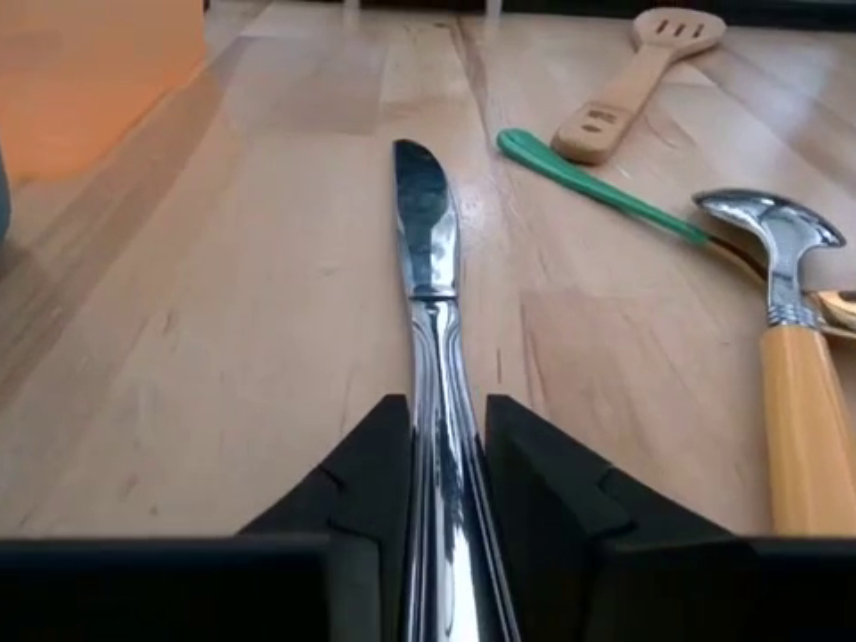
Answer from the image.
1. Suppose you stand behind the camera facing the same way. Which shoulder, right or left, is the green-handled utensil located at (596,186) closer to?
Right.
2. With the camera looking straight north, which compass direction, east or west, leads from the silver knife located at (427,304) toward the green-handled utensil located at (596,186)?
East.
